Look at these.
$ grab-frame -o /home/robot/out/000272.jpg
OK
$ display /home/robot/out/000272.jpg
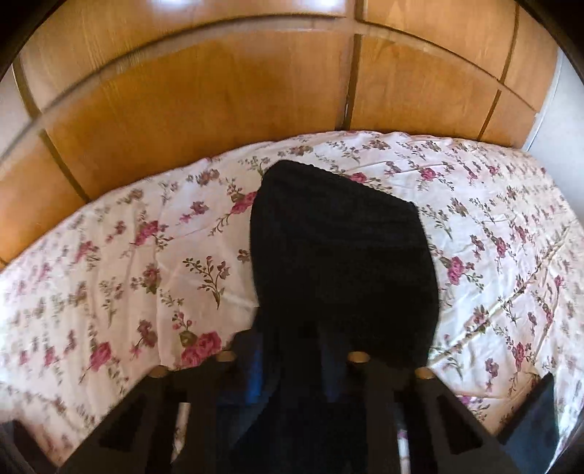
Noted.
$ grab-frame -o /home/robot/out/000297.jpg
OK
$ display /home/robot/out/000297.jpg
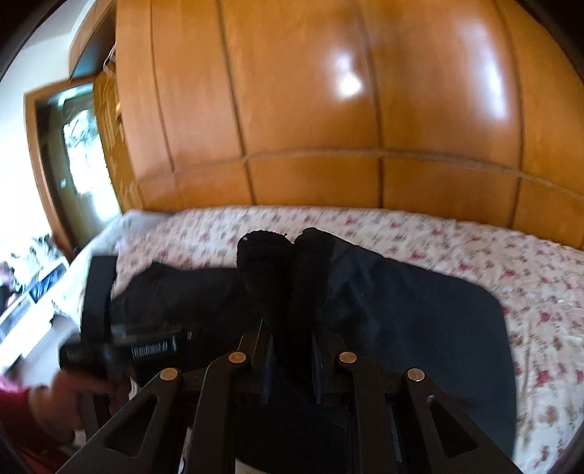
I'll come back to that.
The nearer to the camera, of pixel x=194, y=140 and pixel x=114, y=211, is pixel x=194, y=140.
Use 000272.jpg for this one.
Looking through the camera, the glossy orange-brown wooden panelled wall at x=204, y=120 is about 22.3 cm away.
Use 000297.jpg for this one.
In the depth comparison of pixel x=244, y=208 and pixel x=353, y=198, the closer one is pixel x=353, y=198.
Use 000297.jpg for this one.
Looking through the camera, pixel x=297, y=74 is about 43.3 cm away.
